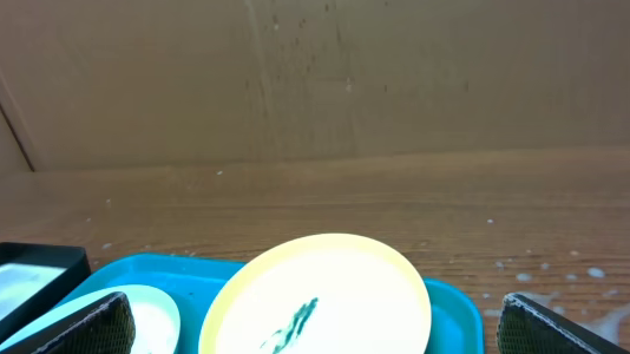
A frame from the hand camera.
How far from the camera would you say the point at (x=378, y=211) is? Roughly 48.4 cm.
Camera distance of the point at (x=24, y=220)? Roughly 67.0 cm.
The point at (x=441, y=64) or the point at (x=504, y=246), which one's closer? The point at (x=504, y=246).
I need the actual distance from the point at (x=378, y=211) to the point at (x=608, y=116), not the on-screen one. Roughly 33.9 cm.
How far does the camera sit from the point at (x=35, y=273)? Roughly 48.0 cm.
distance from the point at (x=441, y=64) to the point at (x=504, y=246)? Roughly 28.4 cm.
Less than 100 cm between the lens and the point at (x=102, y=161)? Yes.
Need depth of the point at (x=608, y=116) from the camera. Roughly 50.9 cm.
